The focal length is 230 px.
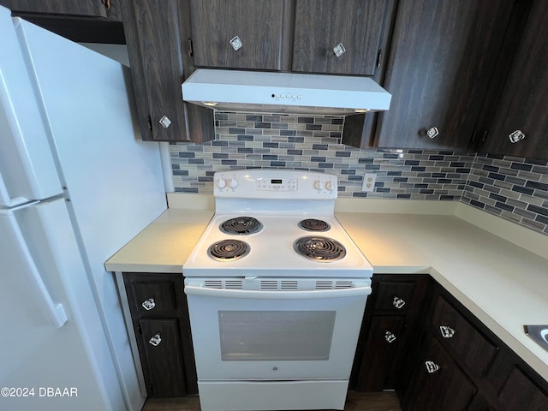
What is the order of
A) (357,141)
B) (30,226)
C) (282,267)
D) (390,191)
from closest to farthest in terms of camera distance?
(30,226)
(282,267)
(357,141)
(390,191)

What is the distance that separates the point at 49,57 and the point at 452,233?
1.91m

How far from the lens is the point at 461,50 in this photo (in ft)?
3.31

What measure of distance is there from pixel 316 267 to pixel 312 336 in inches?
15.2

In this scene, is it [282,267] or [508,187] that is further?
[508,187]

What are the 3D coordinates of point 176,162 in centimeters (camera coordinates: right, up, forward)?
(-61, 27, 148)

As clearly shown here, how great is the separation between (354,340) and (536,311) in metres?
0.65

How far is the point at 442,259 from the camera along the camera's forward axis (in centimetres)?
107

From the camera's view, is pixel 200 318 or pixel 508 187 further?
pixel 508 187

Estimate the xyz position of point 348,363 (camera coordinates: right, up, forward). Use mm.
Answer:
(365, -778, 1156)

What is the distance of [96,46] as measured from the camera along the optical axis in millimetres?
1229

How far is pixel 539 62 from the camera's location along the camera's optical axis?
90 cm

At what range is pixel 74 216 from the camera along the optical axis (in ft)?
2.65

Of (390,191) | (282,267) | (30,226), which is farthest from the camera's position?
(390,191)

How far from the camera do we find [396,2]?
96 centimetres

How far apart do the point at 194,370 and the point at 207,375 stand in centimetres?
12

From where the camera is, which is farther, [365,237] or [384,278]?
[365,237]

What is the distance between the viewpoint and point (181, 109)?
1.06m

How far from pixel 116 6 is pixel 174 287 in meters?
1.16

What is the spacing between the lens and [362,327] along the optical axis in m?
1.17

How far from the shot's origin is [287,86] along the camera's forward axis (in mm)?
863

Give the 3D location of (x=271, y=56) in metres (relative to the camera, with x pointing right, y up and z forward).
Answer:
(-0.01, 0.62, 0.98)

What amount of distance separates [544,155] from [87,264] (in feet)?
5.81
